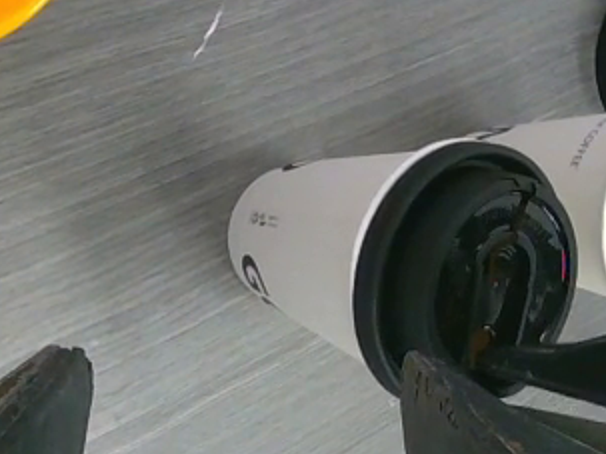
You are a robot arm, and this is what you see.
What's the distance to the paper cup at (309, 253) from the camera position? (Unit: mm)
Answer: about 262 mm
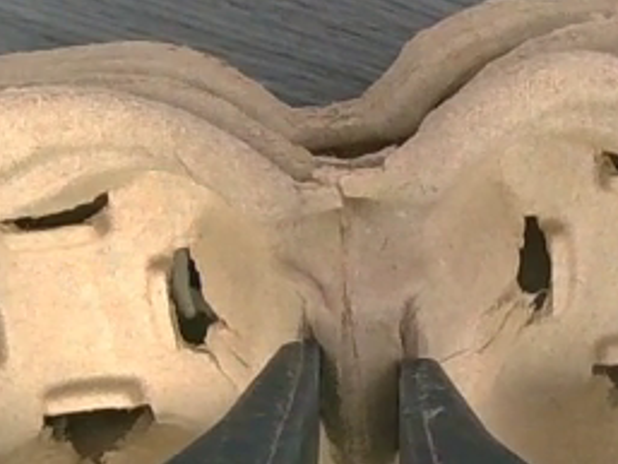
What's the distance to the surface at (561, 349) from the camera position? (Unit: mm)
Answer: about 180 mm
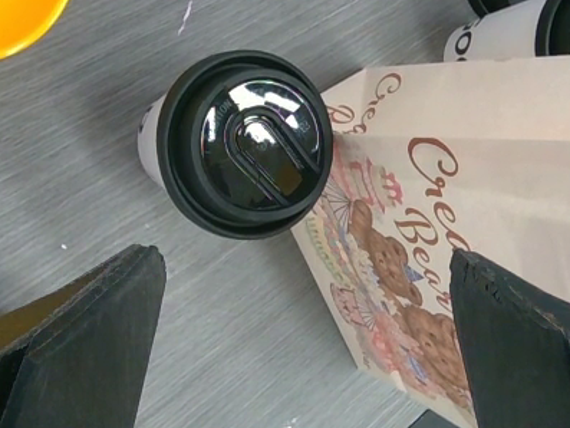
What's the distance to the surface at (150, 242) from the camera position? (Unit: mm)
Answer: about 364 mm
